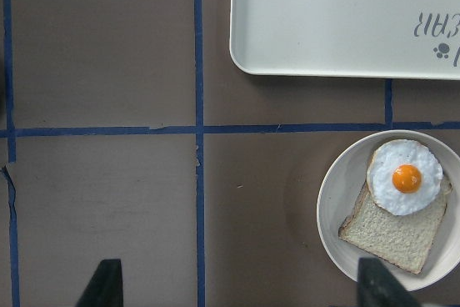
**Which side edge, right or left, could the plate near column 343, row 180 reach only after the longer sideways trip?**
left

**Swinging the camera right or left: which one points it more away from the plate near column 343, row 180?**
left

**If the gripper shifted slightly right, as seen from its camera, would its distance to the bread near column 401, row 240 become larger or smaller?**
smaller

